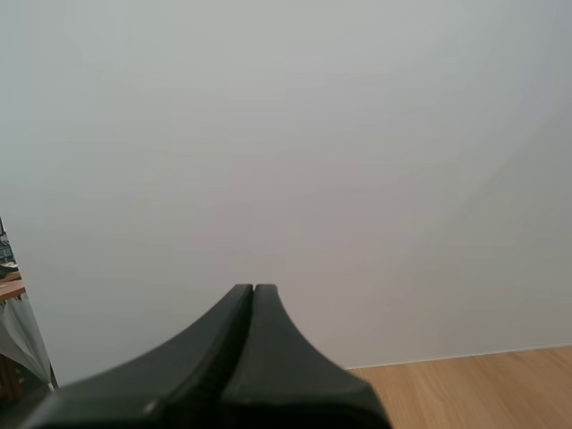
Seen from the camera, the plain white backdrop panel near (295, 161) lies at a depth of 44.4 cm.
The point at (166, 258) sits 48.6 cm from the camera.
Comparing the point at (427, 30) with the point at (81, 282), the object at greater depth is the point at (81, 282).
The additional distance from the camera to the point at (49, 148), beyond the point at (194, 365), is 41.6 cm.
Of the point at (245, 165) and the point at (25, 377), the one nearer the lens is the point at (245, 165).
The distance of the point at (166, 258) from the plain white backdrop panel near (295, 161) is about 22.6 cm.
